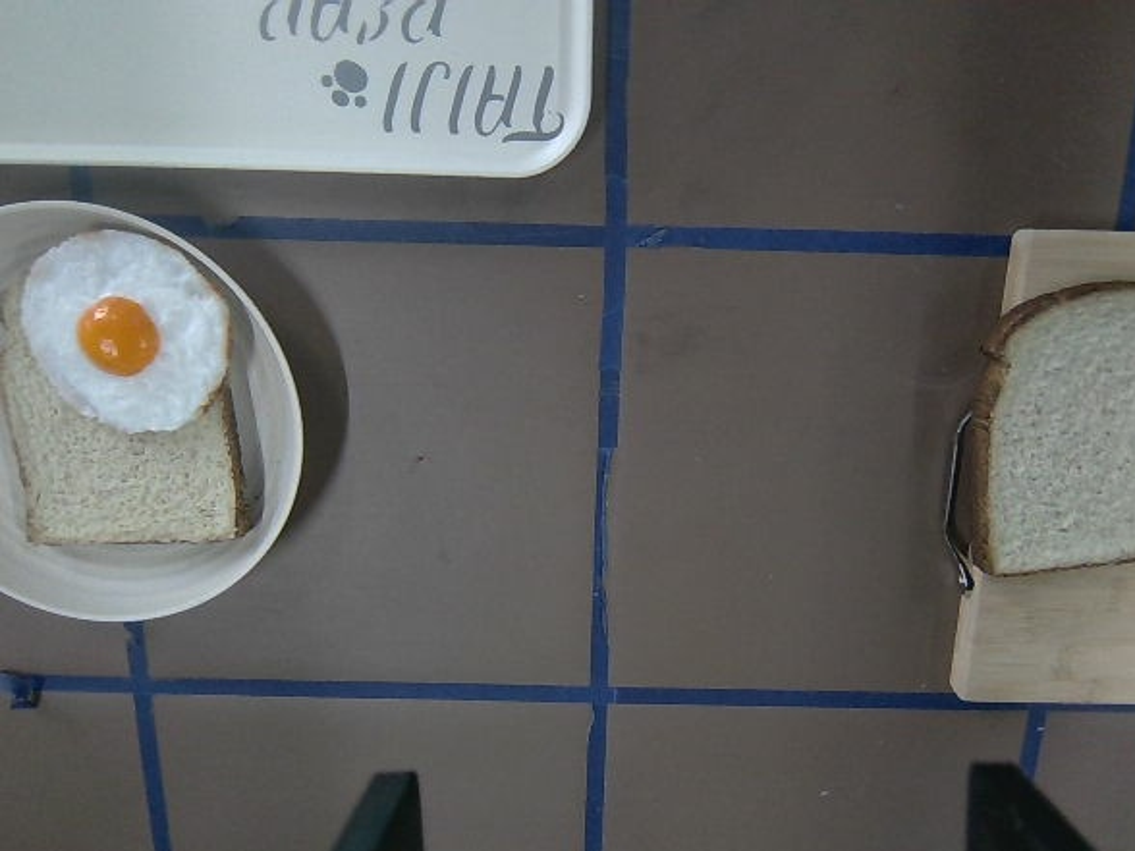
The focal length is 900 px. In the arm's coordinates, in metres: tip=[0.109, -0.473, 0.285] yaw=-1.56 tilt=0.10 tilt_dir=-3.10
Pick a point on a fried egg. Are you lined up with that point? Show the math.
Fried egg: at (122, 319)
Spot straight below the gripper: (644, 455)
Offset right in the picture: about -0.228 m
Offset up in the picture: about 0.074 m
Picture right, in the arm's axes = (cos(yaw), sin(yaw)) = (cos(-1.56), sin(-1.56)) = (0.011, -1.000)
Picture up, in the arm's axes = (-sin(yaw), cos(yaw)) = (1.000, 0.011)
Move = offset right * picture right + offset up * picture up = -0.228 * (0.011, -1.000) + 0.074 * (1.000, 0.011) = (0.071, 0.229) m
New position = tip + move = (0.109, -0.473) + (0.071, 0.229) = (0.180, -0.244) m
Length of the move = sqrt(0.071^2 + 0.229^2) = 0.240 m
Lined up (within 0.02 m)? 0.240 >= 0.02, so no
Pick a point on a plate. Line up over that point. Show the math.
Plate: at (101, 579)
Spot straight below the gripper: (644, 455)
Offset right in the picture: about -0.272 m
Offset up in the picture: about -0.054 m
Picture right, in the arm's axes = (cos(yaw), sin(yaw)) = (cos(-1.56), sin(-1.56)) = (0.011, -1.000)
Picture up, in the arm's axes = (-sin(yaw), cos(yaw)) = (1.000, 0.011)
Move = offset right * picture right + offset up * picture up = -0.272 * (0.011, -1.000) + (-0.054) * (1.000, 0.011) = (-0.057, 0.271) m
New position = tip + move = (0.109, -0.473) + (-0.057, 0.271) = (0.052, -0.202) m
Length of the move = sqrt((-0.057)^2 + 0.271^2) = 0.277 m
Lined up before the move (within 0.02 m)? 0.277 >= 0.02, so no
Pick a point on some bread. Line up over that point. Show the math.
Bread: at (1091, 404)
Spot straight below the gripper: (644, 455)
Offset right in the picture: about 0.206 m
Offset up in the picture: about 0.024 m
Picture right, in the arm's axes = (cos(yaw), sin(yaw)) = (cos(-1.56), sin(-1.56)) = (0.011, -1.000)
Picture up, in the arm's axes = (-sin(yaw), cos(yaw)) = (1.000, 0.011)
Move = offset right * picture right + offset up * picture up = 0.206 * (0.011, -1.000) + 0.024 * (1.000, 0.011) = (0.026, -0.206) m
New position = tip + move = (0.109, -0.473) + (0.026, -0.206) = (0.135, -0.679) m
Length of the move = sqrt(0.026^2 + (-0.206)^2) = 0.208 m
Lined up before the move (within 0.02 m)? 0.208 >= 0.02, so no
